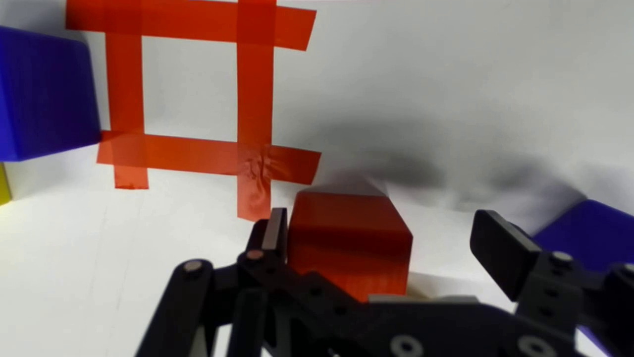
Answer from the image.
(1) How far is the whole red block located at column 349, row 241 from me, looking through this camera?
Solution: 13.7 cm
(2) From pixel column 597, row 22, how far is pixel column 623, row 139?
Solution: 5.8 cm
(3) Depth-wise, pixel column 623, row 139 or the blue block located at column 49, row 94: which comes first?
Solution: the blue block located at column 49, row 94
